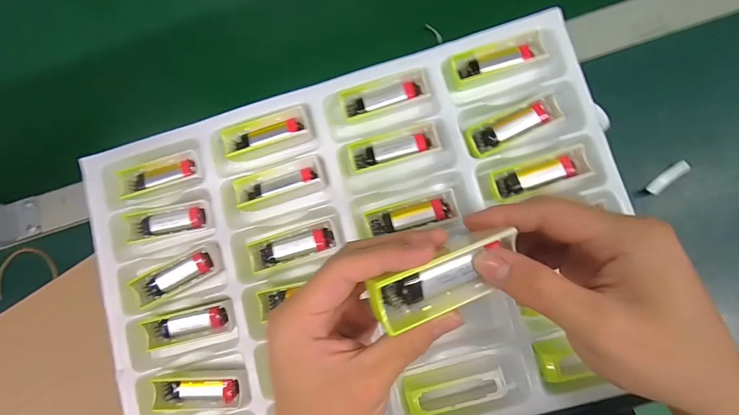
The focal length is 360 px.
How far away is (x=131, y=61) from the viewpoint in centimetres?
83.3

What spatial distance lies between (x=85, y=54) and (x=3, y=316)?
62.4cm

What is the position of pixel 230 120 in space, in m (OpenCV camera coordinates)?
(-0.130, -0.081, 0.335)

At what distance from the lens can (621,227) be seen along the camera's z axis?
16.1 centimetres

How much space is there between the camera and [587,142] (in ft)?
0.999

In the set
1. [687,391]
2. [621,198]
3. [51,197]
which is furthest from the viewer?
[51,197]

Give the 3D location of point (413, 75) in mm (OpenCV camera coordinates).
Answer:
(40, -120, 326)

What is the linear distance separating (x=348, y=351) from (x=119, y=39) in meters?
0.931

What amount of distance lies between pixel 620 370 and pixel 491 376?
0.476 feet

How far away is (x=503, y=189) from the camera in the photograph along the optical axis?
0.311m

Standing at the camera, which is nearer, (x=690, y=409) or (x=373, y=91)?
(x=690, y=409)

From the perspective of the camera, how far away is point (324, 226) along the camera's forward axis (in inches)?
12.67

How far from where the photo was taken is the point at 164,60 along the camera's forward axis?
90.2cm

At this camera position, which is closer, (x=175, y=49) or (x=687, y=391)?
(x=687, y=391)

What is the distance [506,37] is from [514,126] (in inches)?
3.25

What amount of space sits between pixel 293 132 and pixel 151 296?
199mm

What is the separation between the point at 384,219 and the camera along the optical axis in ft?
1.043

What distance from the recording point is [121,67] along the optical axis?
81.2cm

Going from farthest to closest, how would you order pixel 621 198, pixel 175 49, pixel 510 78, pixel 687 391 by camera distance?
pixel 175 49
pixel 510 78
pixel 621 198
pixel 687 391

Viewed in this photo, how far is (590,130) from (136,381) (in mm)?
449

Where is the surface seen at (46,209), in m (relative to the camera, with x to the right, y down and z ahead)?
(-0.335, 0.002, 0.374)

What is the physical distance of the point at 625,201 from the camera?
11.59 inches

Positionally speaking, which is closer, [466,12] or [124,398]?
[124,398]
